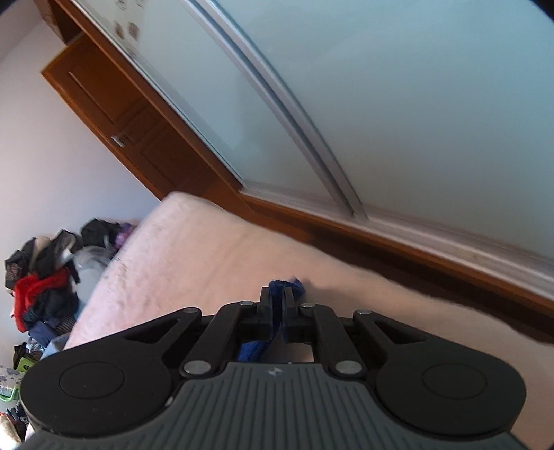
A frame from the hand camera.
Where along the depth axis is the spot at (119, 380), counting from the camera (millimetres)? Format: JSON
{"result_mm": 45}
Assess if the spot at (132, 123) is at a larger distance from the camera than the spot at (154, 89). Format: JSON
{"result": true}
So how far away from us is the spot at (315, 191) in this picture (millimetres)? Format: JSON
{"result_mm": 880}
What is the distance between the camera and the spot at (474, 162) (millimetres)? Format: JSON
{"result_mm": 334}
